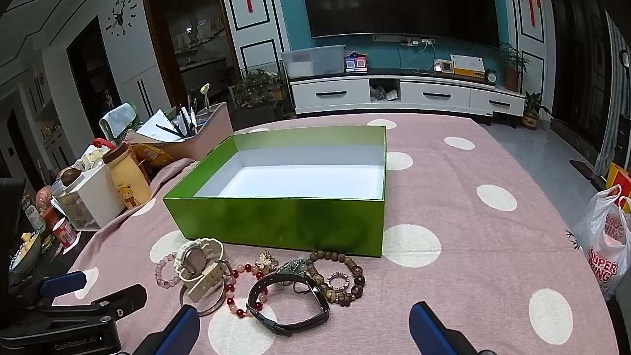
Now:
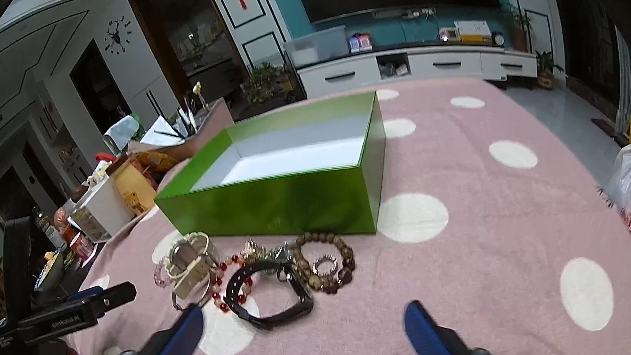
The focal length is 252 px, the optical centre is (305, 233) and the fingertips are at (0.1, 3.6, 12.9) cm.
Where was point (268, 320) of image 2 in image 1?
[290, 328]
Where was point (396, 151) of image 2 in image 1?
[395, 183]
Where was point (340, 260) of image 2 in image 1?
[352, 277]
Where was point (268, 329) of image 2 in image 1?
[287, 335]
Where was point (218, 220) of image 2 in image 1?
[225, 227]
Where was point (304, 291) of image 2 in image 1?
[326, 304]
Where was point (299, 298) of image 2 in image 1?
[321, 309]
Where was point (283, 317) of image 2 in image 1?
[304, 325]
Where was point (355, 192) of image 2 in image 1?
[365, 219]
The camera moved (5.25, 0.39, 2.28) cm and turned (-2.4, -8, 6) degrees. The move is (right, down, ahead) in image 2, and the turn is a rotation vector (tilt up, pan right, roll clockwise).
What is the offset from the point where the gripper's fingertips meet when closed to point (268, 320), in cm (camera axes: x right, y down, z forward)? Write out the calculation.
Same point in image 1: (290, 328)
Lens distortion: small
Without the rotation = (290, 328) rotated by (2.4, 8, -6) degrees = (335, 316)
Parallax in x = 335 - 268 = 67 px
Pixels from centre = 335 - 305 = 30 px
Depth = (focal length * move right - pixels from centre * move ahead) / parallax = (252 * 5.25 - 30 * 2.28) / 67 = (1323 - 68.4) / 67 = 1254.6 / 67 = 18.7 cm
Right of the camera: about -2.9 cm
Down from the camera: about 6.8 cm
From the fingertips = (right, down, depth) - fingertips = (-2.9, 6.8, 18.7) - (0.1, 3.6, 12.9) = (-3.0, 3.2, 5.8) cm
Is that point where the fingertips would close? no
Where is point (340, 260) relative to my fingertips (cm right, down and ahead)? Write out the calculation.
Same point in image 1: (352, 277)
Lens distortion: small
Without the rotation = (352, 277) rotated by (2.4, 8, -6) degrees = (393, 260)
Parallax in x = 393 - 340 = 53 px
Pixels from centre = 393 - 305 = 88 px
Depth = (focal length * move right - pixels from centre * move ahead) / parallax = (252 * 5.25 - 88 * 2.28) / 53 = (1323 - 200.64) / 53 = 1122.36 / 53 = 21.2 cm
Right of the camera = (x - centre x) * depth / focal length = (340 - 305) * 21.2 / 252 = 2.9 cm
Down from the camera = (y - centre y) * depth / focal length = (260 - 233) * 21.2 / 252 = 2.3 cm
From the fingertips = (right, down, depth) - fingertips = (2.9, 2.3, 21.2) - (0.1, 3.6, 12.9) = (2.8, -1.3, 8.3) cm
Is that point where the fingertips would close? no
